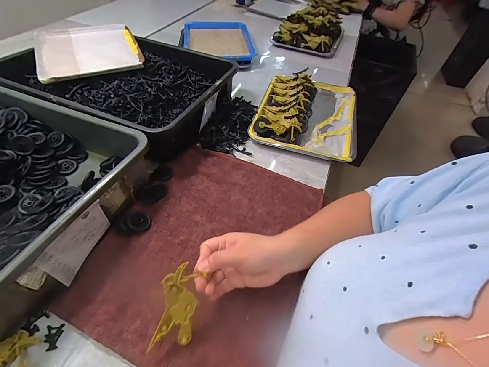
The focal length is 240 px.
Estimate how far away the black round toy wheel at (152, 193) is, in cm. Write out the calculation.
Opposite edges: (137, 199), (168, 187)
Physical span ≈ 6.2 cm
Span in pixels = √((168 − 137)² + (199 − 187)²) = 33 px
Distance from the camera = focal length × physical span ÷ span in pixels = 240 × 6.2 ÷ 33 = 45.1 cm
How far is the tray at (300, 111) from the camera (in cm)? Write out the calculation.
Opposite edges: (247, 129), (356, 129)
Physical span ≈ 29.6 cm
Span in pixels = 356 − 247 = 109 px
Distance from the camera = focal length × physical span ÷ span in pixels = 240 × 29.6 ÷ 109 = 65.2 cm
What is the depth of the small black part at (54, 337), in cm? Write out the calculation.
Opposite edges: (64, 323), (46, 351)
Physical span ≈ 4.3 cm
Span in pixels = √((64 − 46)² + (351 − 323)²) = 33 px
Distance from the camera = focal length × physical span ÷ span in pixels = 240 × 4.3 ÷ 33 = 31.3 cm
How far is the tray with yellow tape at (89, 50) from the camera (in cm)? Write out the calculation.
Opposite edges: (35, 59), (137, 42)
Physical span ≈ 28.1 cm
Span in pixels = √((137 − 35)² + (59 − 42)²) = 103 px
Distance from the camera = focal length × physical span ÷ span in pixels = 240 × 28.1 ÷ 103 = 65.5 cm
